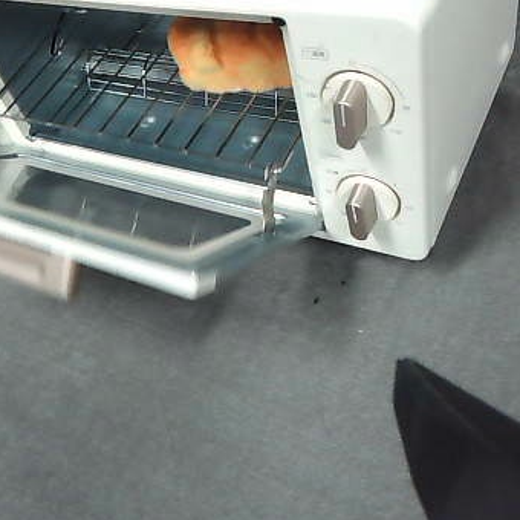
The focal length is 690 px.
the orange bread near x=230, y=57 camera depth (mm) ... 403
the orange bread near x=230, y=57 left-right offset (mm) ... 30 right
